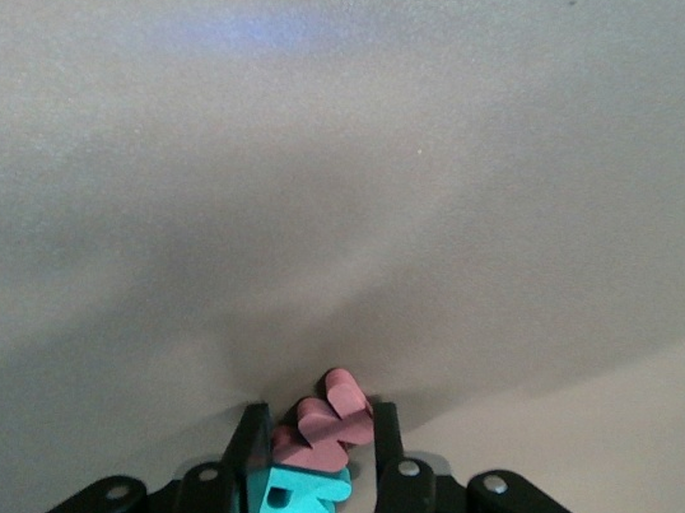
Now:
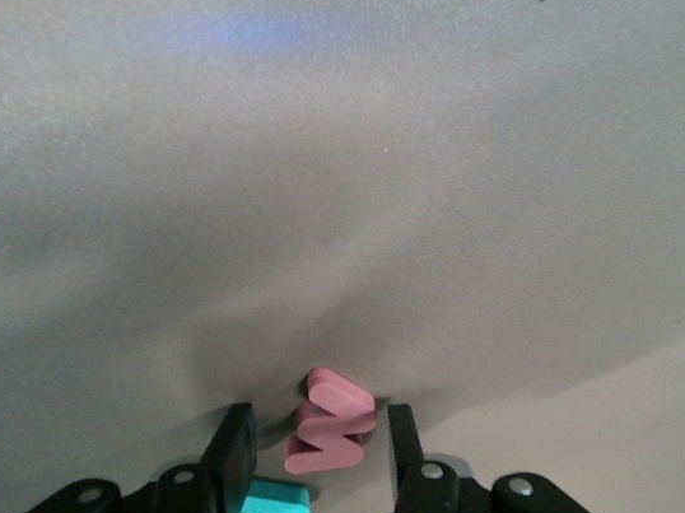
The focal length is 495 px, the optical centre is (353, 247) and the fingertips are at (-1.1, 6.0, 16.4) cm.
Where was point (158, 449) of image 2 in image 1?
[185, 446]
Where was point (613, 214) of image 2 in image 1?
[643, 212]
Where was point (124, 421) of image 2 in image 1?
[151, 419]
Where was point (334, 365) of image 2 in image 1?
[347, 365]
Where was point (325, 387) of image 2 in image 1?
[341, 386]
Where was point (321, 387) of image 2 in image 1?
[337, 386]
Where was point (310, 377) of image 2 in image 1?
[328, 377]
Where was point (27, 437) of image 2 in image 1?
[59, 434]
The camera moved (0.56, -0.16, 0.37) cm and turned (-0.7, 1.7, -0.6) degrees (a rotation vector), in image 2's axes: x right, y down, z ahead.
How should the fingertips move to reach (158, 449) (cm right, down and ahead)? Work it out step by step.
In image 1: (185, 446)
Lens distortion: small
Corrected for the turn = (185, 446) rotated by (0.7, -1.7, 0.6) degrees = (167, 439)
Parallax in y = 439 - 449 = -10 px
Pixels from centre = 439 - 247 = 192 px
Depth = (focal length * move down - pixels from centre * move ahead) / parallax = (495 * (-0.16) - 192 * 0.37) / (-10) = (-79.2 - 71.04) / (-10) = -150.24 / (-10) = 15.0 cm
Right of the camera = (x - centre x) * depth / focal length = (158 - 353) * 15.0 / 495 = -5.9 cm
Down from the camera = (y - centre y) * depth / focal length = (449 - 247) * 15.0 / 495 = 6.1 cm
Offset = (right, down, depth) - fingertips = (-5.9, 6.1, 15.0) - (-1.1, 6.0, 16.4) = (-4.8, 0.1, -1.4) cm
Would the fingertips close on that exact spot? maybe
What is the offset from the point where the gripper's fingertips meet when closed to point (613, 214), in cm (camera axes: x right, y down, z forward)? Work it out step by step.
In image 1: (643, 212)
Lens distortion: small, but the shift is too small to rely on once the turn is undone
Depth: about 14.6 cm
Right of the camera = (x - centre x) * depth / focal length = (613 - 353) * 14.6 / 495 = 7.7 cm
Down from the camera = (y - centre y) * depth / focal length = (214 - 247) * 14.6 / 495 = -1.0 cm
Offset = (right, down, depth) - fingertips = (7.7, -1.0, 14.6) - (-1.1, 6.0, 16.4) = (8.8, -7.0, -1.8) cm
Would the fingertips close on that exact spot? no
